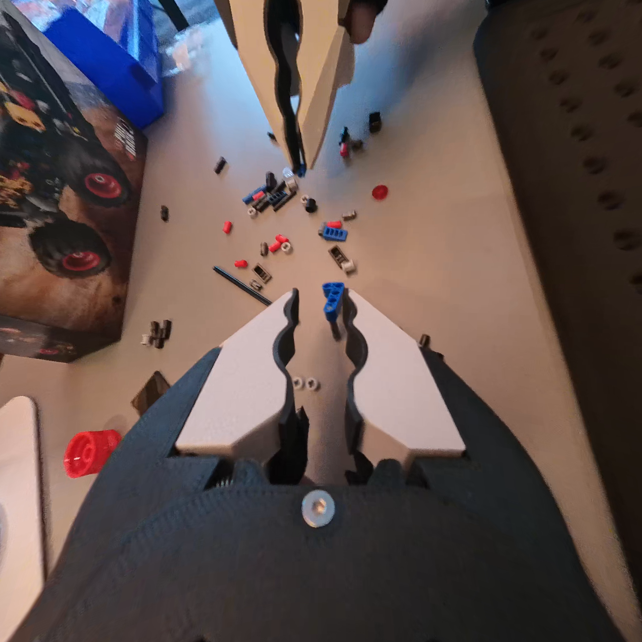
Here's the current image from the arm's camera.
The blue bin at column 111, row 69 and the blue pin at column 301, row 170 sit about 28.5 cm from each other.
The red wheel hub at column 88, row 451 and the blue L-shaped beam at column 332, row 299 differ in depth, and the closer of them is the blue L-shaped beam.
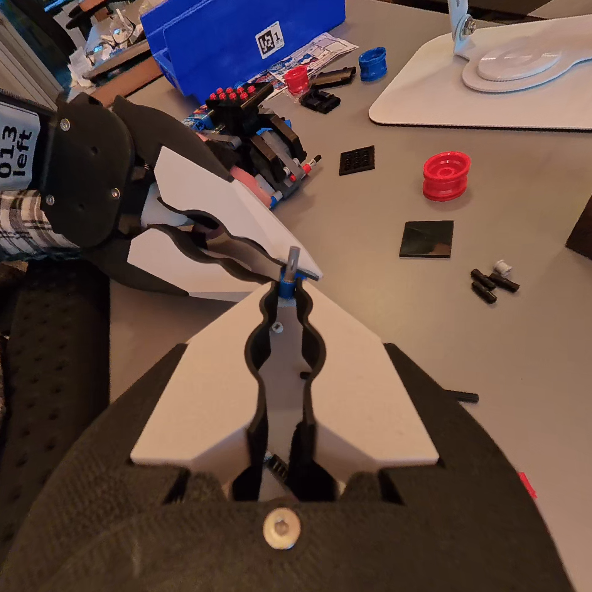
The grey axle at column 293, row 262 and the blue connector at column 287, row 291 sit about 1.4 cm from each other.
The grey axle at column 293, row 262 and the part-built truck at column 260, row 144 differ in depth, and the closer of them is the grey axle.
